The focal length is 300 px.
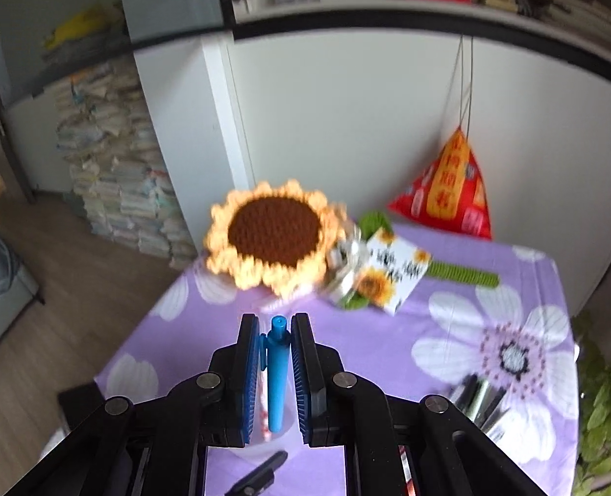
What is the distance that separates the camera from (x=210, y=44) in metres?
0.52

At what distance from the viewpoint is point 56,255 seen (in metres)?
1.35

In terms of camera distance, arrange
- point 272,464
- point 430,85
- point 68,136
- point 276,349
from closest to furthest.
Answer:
point 276,349 → point 272,464 → point 430,85 → point 68,136

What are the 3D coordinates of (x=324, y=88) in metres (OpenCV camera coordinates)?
(0.045, -0.329, 0.563)

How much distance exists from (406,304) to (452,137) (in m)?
0.34

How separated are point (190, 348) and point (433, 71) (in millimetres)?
611

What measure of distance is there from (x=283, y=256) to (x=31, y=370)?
4.092ft

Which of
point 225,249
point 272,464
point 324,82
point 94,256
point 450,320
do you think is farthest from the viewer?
point 94,256

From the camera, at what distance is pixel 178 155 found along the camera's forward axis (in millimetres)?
738

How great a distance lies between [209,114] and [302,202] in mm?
374

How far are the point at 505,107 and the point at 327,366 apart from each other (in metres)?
0.61

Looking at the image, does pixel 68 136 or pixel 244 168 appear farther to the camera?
pixel 68 136

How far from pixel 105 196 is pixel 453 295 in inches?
56.04

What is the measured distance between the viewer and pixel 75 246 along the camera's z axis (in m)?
1.41

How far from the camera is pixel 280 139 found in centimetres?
68.1

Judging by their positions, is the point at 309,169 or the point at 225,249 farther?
the point at 309,169

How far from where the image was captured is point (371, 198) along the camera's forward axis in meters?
0.70

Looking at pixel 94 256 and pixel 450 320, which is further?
pixel 94 256

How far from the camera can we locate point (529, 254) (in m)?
0.40

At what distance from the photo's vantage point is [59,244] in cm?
144.4

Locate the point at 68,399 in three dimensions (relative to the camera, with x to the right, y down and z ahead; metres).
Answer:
(-0.127, 0.086, 0.112)

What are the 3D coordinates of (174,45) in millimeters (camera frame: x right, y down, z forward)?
(-280, -457, 518)

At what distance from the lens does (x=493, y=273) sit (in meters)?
0.36
